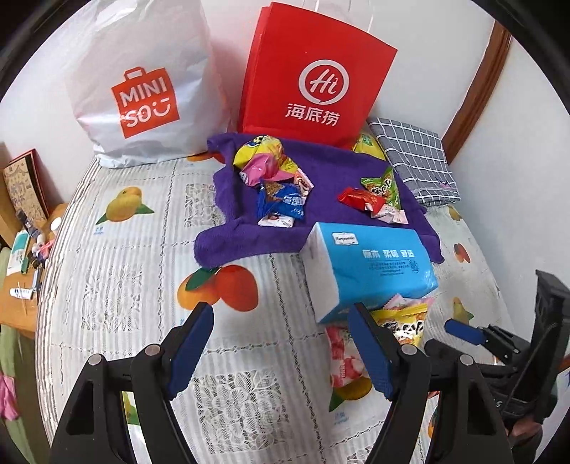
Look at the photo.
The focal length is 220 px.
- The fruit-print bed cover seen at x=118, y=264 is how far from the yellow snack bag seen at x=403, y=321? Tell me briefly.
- Just about 30.0cm.
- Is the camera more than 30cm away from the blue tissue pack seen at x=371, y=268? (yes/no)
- No.
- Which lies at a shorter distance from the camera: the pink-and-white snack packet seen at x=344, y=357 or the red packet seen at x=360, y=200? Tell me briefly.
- The pink-and-white snack packet.
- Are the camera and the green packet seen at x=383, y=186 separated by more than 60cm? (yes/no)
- No.
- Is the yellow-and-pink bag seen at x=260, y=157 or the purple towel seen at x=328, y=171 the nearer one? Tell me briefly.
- The yellow-and-pink bag, I think.
